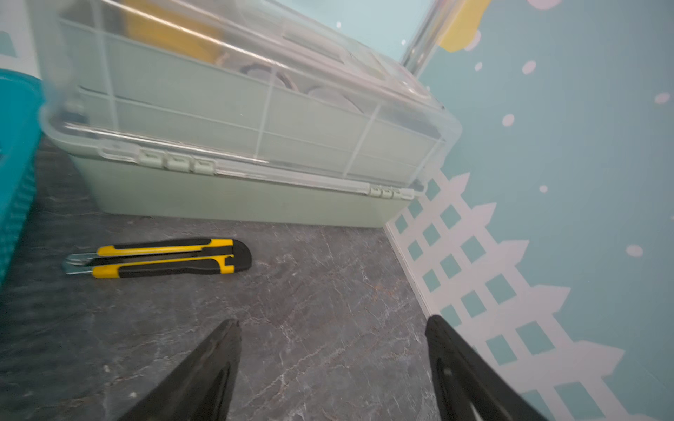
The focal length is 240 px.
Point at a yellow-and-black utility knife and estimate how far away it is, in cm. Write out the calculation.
Pixel: (200, 256)
Opposite edges: (156, 241), (157, 275)
Size in the image = sqrt((157 - 156)^2 + (275 - 241)^2) = 34 px
Real size: about 3.4 cm
Distance = focal length * real size / size in the image = 240 * 3.4 / 34 = 24.0 cm
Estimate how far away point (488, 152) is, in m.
0.367
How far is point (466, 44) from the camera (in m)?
0.399
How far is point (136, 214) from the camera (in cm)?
27.0
